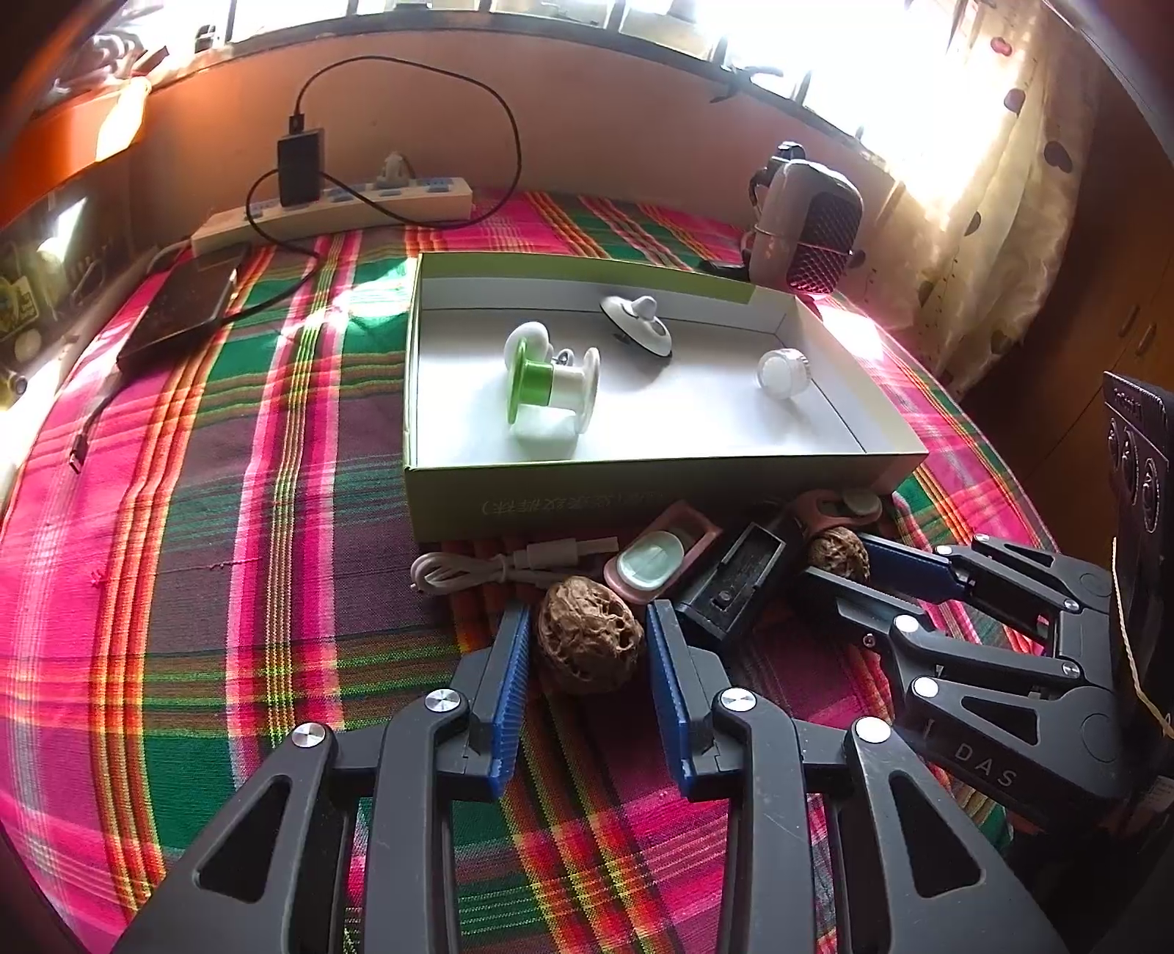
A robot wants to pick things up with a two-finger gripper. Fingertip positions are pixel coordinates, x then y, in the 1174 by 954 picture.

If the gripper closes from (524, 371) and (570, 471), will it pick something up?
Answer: Yes

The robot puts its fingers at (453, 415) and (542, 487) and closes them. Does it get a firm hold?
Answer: No

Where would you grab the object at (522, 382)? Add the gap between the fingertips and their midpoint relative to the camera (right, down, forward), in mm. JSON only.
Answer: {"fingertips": [[497, 390], [584, 454]], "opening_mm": 47, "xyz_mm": [-18, -30, 172]}

